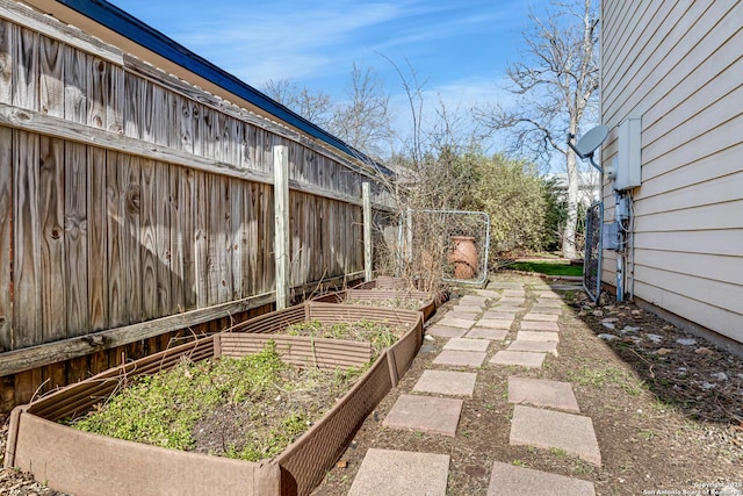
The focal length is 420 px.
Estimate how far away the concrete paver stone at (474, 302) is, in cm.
521.7
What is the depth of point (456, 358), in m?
2.907
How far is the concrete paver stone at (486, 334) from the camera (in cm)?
359.6
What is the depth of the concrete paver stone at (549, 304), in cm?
505.9
